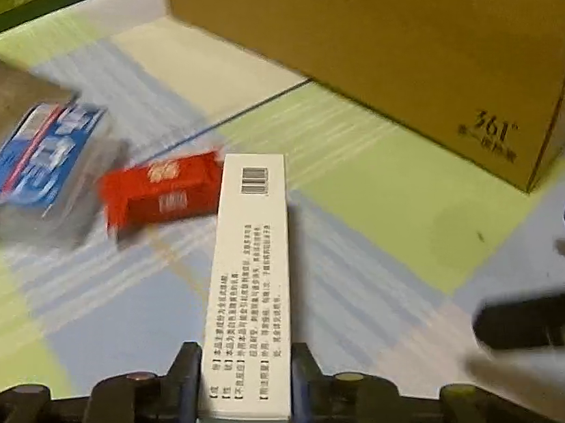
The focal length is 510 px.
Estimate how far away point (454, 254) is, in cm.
22.6
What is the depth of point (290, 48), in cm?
33.5
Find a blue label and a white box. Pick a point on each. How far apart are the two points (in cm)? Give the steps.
Blue label: at (26, 173), depth ≈ 23.5 cm
White box: at (247, 333), depth ≈ 14.4 cm
Offset across the image ≈ 12.4 cm
Depth offset = 23.5 − 14.4 = 9.1 cm
Straight-line distance = √(offset across the image² + depth offset²) = √(12.4² + 9.1²) = 15.4 cm
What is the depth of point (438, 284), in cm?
21.3
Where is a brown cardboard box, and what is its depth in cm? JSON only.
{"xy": [467, 10], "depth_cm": 21.8}
